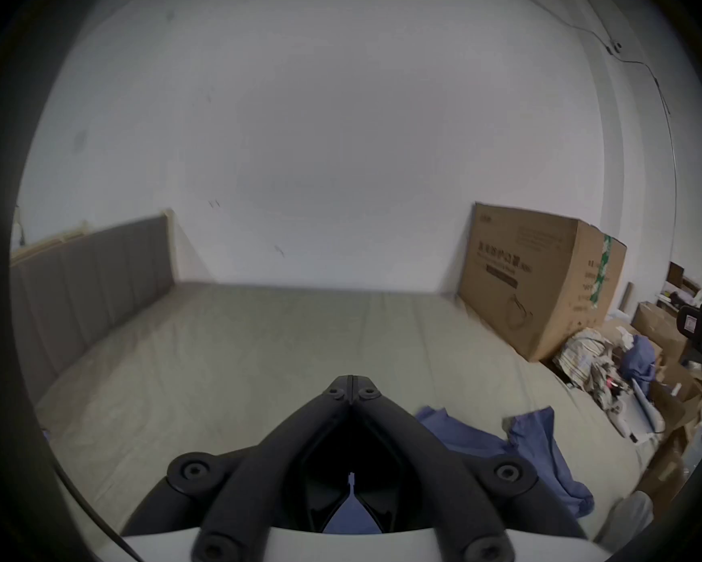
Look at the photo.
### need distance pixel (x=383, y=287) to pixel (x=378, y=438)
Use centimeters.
105 cm

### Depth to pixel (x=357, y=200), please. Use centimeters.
96 cm

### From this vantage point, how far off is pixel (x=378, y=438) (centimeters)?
7 cm

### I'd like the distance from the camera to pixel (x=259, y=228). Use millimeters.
962 mm

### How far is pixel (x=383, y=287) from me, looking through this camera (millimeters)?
1110 mm

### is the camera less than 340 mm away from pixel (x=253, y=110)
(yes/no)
No

